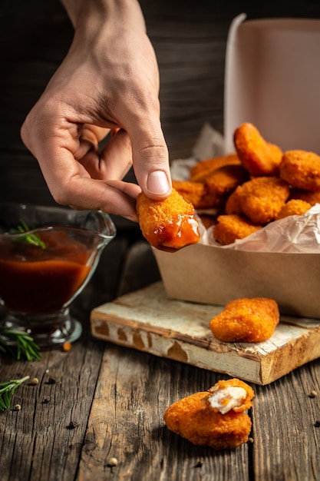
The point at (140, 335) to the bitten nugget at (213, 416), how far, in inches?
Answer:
4.8 inches
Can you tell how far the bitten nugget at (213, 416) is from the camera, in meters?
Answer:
0.534 meters
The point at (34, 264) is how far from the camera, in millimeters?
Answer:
647 millimeters
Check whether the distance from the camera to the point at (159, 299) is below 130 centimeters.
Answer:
yes
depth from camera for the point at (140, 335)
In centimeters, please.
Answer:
64.3 centimeters
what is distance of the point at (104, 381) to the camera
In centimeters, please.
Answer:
61.0 centimeters
